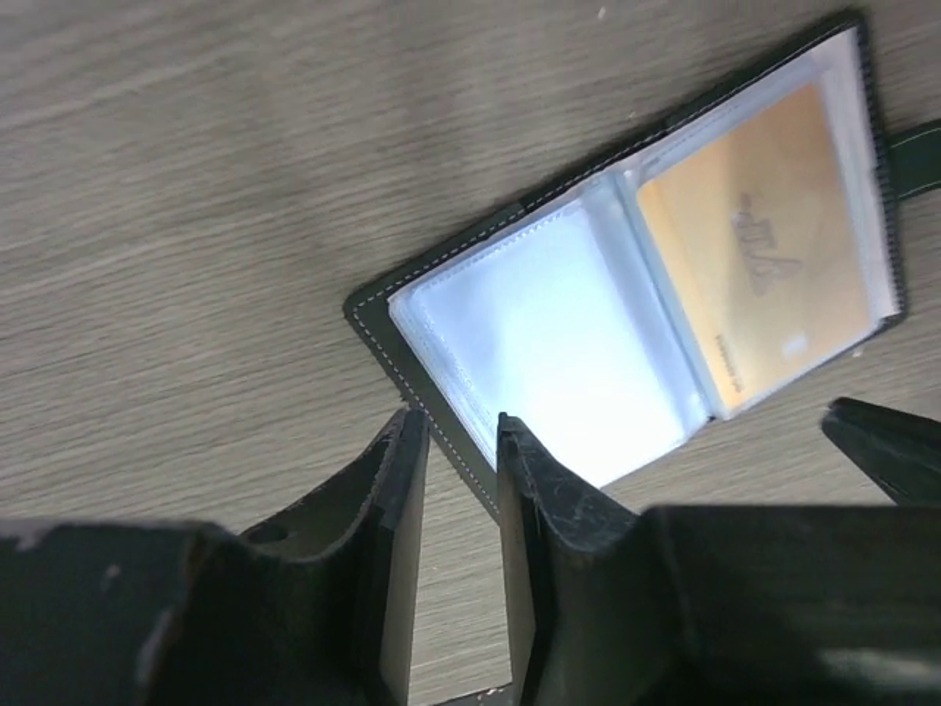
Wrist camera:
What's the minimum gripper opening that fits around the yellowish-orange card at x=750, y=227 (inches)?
~2.1 in
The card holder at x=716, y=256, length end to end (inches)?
~6.0 in
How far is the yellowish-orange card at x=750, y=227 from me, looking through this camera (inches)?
~6.4 in
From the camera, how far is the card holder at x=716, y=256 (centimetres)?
~16.6 cm
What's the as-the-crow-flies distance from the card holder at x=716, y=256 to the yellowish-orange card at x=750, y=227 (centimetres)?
~1.2 cm
